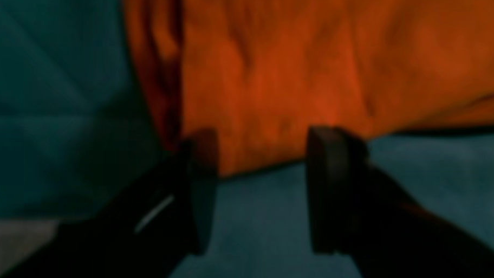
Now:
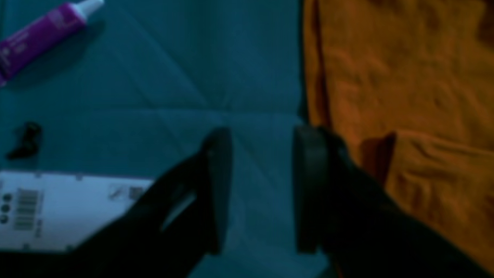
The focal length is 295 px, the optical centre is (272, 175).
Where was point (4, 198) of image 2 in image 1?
out of view
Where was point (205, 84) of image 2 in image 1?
[93, 78]
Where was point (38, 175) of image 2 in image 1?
out of view
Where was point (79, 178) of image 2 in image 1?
out of view
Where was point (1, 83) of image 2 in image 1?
out of view
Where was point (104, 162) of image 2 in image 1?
out of view
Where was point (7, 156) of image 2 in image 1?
out of view
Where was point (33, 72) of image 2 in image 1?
out of view
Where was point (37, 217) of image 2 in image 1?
out of view
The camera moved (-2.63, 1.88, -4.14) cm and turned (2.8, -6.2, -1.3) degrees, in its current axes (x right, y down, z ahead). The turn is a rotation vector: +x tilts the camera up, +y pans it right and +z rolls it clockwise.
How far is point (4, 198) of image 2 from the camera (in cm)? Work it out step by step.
Same point in image 1: out of view, so can't triangulate
Depth: about 16.8 cm
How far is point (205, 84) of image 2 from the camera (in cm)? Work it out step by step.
Same point in image 1: (93, 78)
Lens distortion: small
With the camera's turn undone = (93, 78) rotated by (-2.8, 6.2, 1.3) degrees = (138, 95)
Parallax in x = 138 - 205 = -67 px
Pixels from centre = 138 - 272 = -134 px
Depth = (focal length * move right - pixels from centre * move ahead) / parallax = (295 * (-2.63) - (-134) * (-4.14)) / (-67) = (-775.85 - 554.76) / (-67) = -1330.61 / (-67) = 19.9 cm
